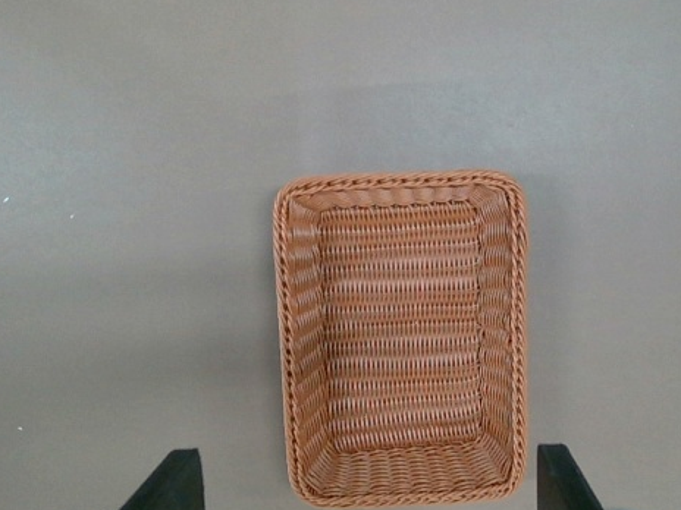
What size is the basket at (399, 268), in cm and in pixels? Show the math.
Real span ~ 33.2 cm
Edges: (397, 175), (411, 503)
Span in pixels = sqrt((411 - 397)**2 + (503 - 175)**2) = 328 px
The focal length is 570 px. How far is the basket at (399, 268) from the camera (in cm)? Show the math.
Depth = focal length * real span / span in pixels = 570 * 33.2 / 328 = 57.7 cm
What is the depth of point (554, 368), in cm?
62.4
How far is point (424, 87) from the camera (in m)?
0.587
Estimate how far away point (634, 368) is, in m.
0.626
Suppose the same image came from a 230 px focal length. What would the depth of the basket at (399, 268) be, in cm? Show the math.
Depth = focal length * real span / span in pixels = 230 * 33.2 / 328 = 23.3 cm
